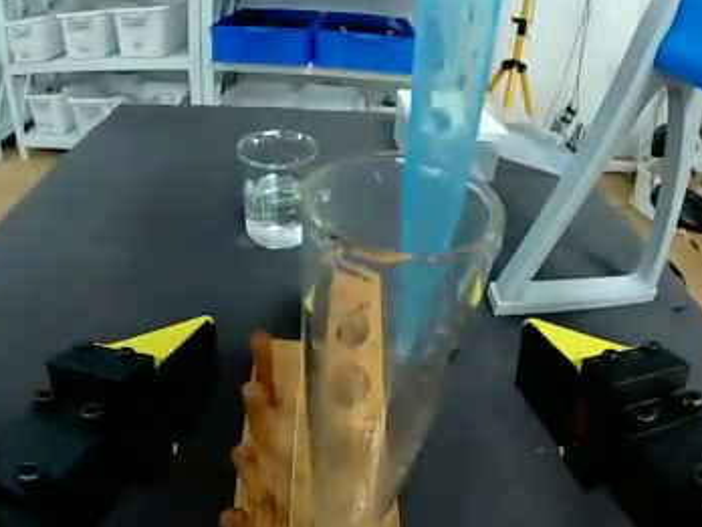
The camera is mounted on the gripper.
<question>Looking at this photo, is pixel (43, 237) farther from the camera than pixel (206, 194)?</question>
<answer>Nope</answer>
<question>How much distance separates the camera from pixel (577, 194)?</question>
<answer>~246 millimetres</answer>
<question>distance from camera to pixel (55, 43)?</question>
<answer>~1524 millimetres</answer>
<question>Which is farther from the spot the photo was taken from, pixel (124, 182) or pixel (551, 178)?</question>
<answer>Pixel (551, 178)</answer>
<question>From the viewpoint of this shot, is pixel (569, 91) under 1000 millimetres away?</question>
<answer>Nope</answer>
